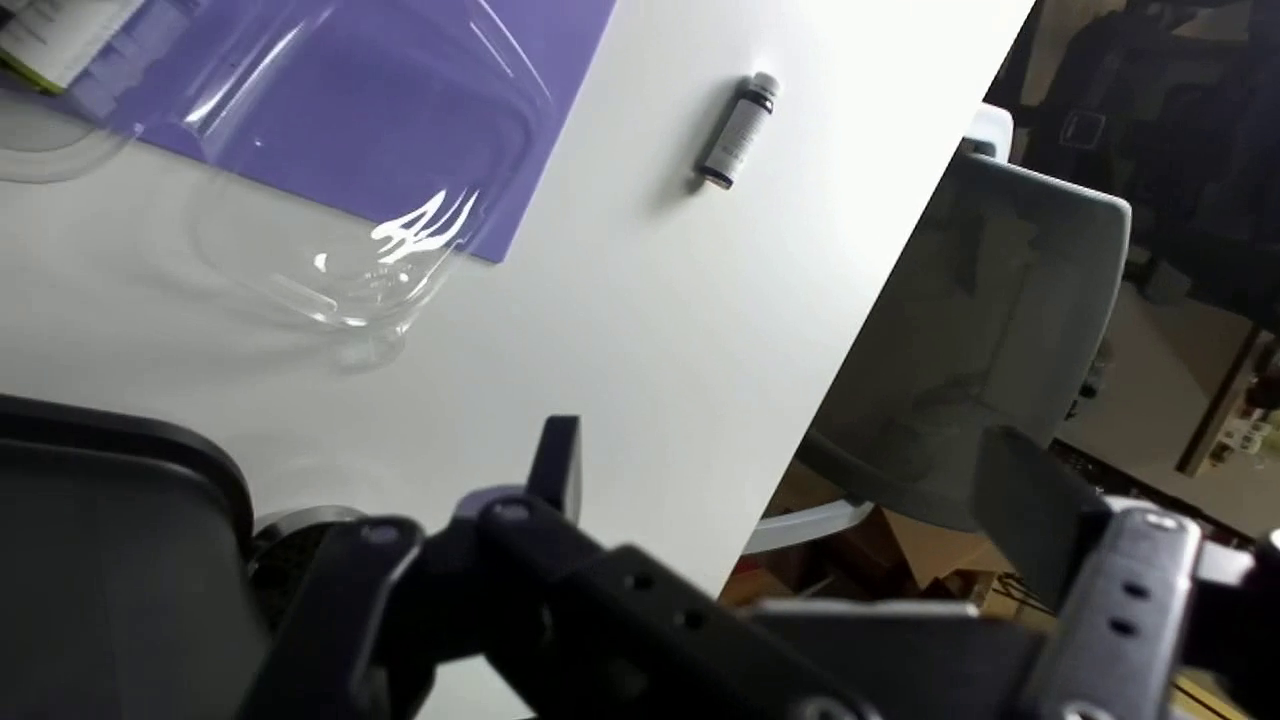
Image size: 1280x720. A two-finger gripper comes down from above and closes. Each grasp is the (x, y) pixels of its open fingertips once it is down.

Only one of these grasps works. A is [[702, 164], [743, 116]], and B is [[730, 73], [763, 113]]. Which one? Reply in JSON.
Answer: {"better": "B", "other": "too_narrow"}

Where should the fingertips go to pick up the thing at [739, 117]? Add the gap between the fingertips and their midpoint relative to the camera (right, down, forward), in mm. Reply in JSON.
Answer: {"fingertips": [[703, 189], [759, 62]], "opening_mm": 90, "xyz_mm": [59, -161, 499]}

